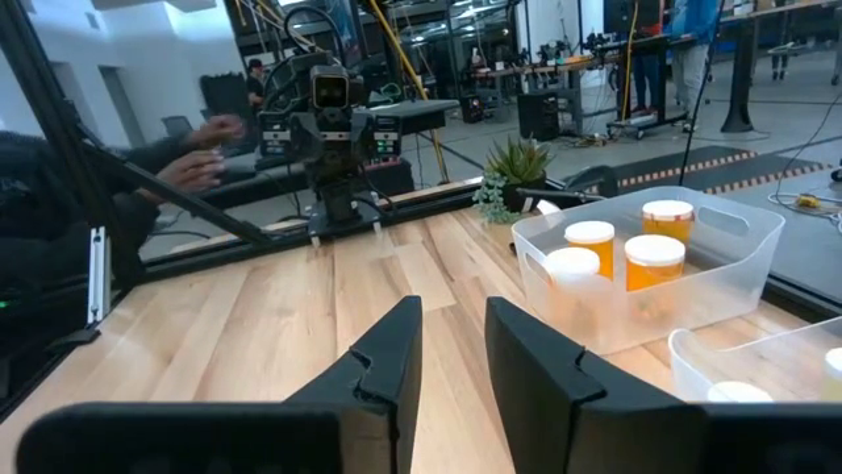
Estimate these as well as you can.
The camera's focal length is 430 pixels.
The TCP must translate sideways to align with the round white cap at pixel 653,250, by 18.5cm right.
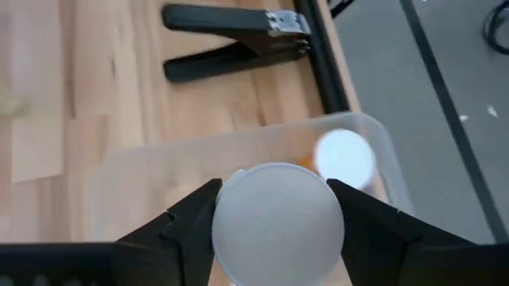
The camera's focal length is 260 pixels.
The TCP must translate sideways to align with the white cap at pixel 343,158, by 5.3cm right.
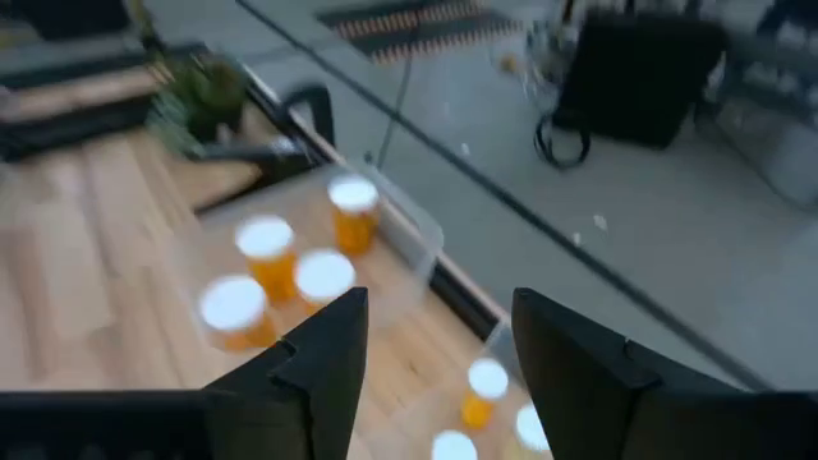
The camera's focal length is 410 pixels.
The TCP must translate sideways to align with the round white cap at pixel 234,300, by 13.9cm left.
